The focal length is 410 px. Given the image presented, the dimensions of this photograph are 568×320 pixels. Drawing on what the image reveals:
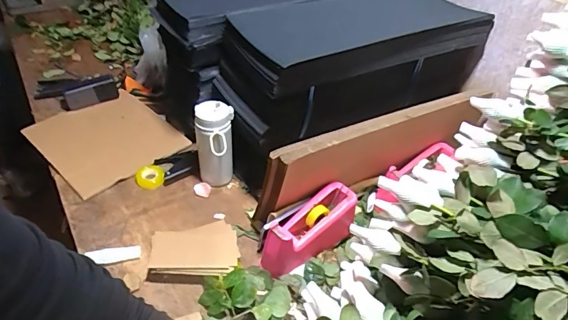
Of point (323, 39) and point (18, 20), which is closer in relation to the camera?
point (323, 39)

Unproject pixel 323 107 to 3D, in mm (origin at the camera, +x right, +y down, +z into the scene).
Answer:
(79, -103, 819)

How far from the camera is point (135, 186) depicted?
0.920 meters

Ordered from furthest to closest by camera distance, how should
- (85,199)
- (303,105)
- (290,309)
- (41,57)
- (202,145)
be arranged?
1. (41,57)
2. (202,145)
3. (85,199)
4. (303,105)
5. (290,309)

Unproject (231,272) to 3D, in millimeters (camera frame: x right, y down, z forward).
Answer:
(-94, 199, 736)

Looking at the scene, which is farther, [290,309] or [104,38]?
[104,38]

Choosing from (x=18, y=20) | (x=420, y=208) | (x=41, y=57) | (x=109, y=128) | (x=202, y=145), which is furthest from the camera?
(x=18, y=20)

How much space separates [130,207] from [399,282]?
0.564 m

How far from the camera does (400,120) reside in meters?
0.790

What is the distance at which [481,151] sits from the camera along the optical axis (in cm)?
67.2

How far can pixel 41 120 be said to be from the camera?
108.1cm

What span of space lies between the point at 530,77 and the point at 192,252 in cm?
66.3

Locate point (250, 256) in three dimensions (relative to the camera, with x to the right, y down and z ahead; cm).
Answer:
(-6.6, 18.8, 80.8)

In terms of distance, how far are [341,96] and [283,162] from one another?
0.207 metres

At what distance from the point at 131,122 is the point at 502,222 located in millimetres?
891

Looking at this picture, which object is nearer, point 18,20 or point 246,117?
point 246,117

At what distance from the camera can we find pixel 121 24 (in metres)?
1.472

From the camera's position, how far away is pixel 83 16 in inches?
61.97

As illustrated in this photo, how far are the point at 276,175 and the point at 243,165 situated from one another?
0.846 feet

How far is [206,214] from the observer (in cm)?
87.3

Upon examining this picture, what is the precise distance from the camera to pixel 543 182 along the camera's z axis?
0.616m

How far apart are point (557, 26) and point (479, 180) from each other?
11.54 inches

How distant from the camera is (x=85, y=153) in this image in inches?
39.09
